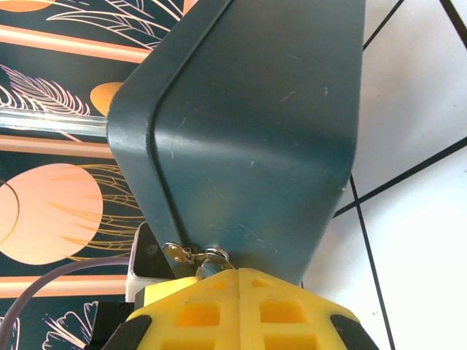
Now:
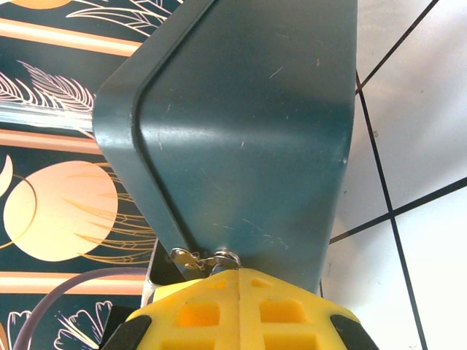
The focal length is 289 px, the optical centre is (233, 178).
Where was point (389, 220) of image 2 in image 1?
[355, 208]
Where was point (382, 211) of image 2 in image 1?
[349, 200]
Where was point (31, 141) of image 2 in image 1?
[11, 144]
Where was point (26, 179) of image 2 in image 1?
[7, 183]
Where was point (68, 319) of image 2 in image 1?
[56, 321]
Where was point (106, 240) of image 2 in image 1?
[92, 241]
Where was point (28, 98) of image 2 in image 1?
[6, 101]
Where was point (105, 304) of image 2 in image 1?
[93, 304]
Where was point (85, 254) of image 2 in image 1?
[71, 256]
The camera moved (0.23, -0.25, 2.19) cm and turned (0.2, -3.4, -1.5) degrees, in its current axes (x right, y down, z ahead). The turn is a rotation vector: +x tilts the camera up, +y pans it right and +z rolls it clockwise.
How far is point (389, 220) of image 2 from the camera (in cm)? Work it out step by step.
In image 1: (355, 208)
Lens distortion: small
Without the rotation = (355, 208) rotated by (-0.2, 3.4, 1.5) degrees = (375, 213)
Parallax in x = 375 - 389 = -14 px
Pixels from centre = 375 - 233 = 142 px
Depth = (focal length · move right - pixels from centre · move ahead) / parallax = (289 · 0.23 - 142 · 2.19) / (-14) = (66.47 - 310.98) / (-14) = -244.51 / (-14) = 17.5 cm
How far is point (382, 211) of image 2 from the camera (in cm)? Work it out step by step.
In image 1: (349, 200)
Lens distortion: small
Without the rotation = (349, 200) rotated by (-0.2, 3.4, 1.5) degrees = (369, 205)
Parallax in x = 369 - 382 = -13 px
Pixels from centre = 369 - 233 = 136 px
Depth = (focal length · move right - pixels from centre · move ahead) / parallax = (289 · 0.23 - 136 · 2.19) / (-13) = (66.47 - 297.84) / (-13) = -231.37 / (-13) = 17.8 cm
